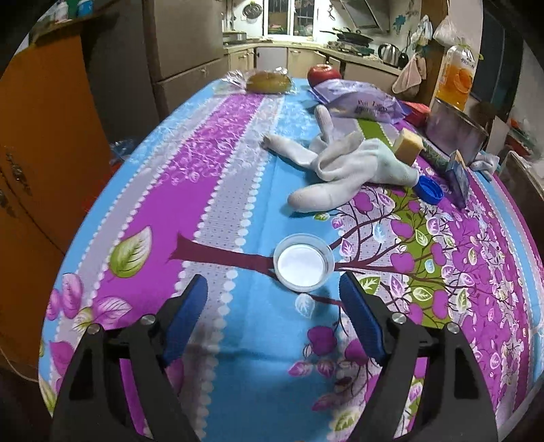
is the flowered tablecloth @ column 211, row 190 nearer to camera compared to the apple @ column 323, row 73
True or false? True
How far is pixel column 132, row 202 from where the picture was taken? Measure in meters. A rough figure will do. Roughly 0.18 m
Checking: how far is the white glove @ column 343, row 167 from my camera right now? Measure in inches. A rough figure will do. Roughly 7 in
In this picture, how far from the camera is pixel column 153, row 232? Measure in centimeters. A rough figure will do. Roughly 16 cm
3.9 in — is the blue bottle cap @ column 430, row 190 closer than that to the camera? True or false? False
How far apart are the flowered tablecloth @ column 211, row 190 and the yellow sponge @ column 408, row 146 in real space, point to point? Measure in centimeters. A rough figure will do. Roughly 22 cm
